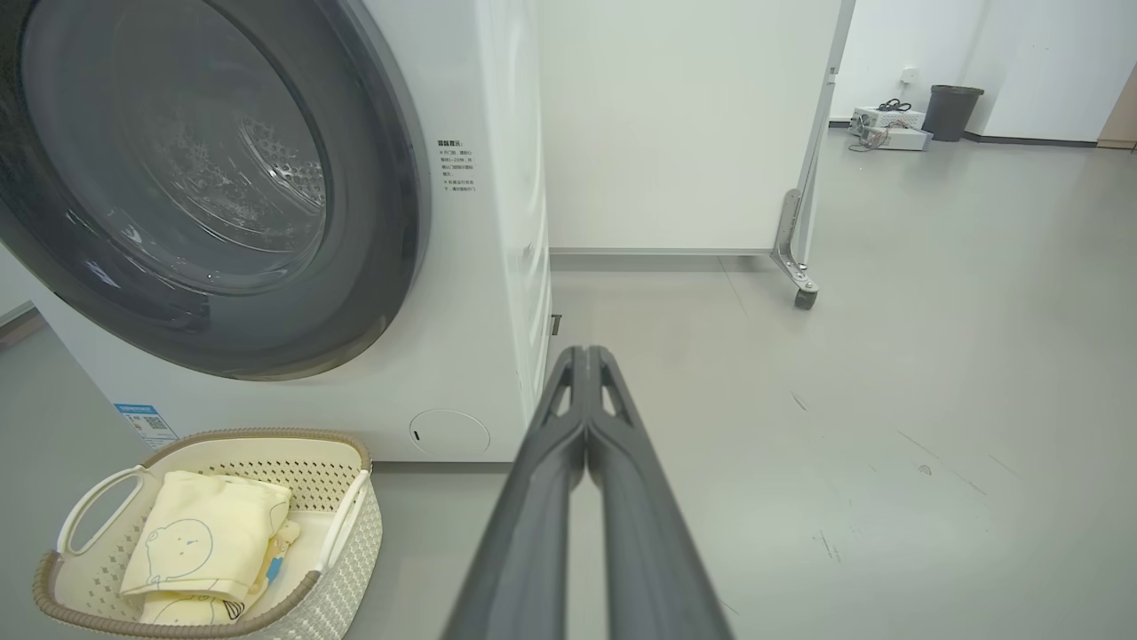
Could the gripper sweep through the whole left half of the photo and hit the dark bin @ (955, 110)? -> no
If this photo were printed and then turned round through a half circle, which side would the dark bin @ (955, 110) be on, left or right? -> left
